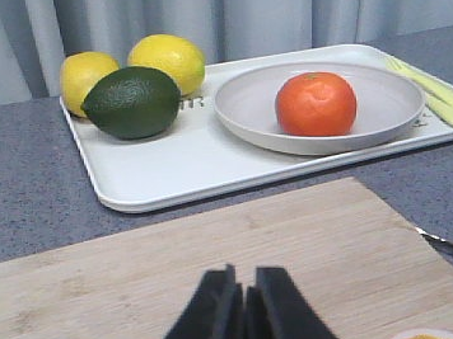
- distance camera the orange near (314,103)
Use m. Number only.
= 0.515
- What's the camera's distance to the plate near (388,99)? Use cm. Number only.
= 62.1
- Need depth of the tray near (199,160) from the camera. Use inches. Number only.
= 21.2
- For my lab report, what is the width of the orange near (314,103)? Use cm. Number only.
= 6.9
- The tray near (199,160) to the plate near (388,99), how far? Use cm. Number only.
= 20.9
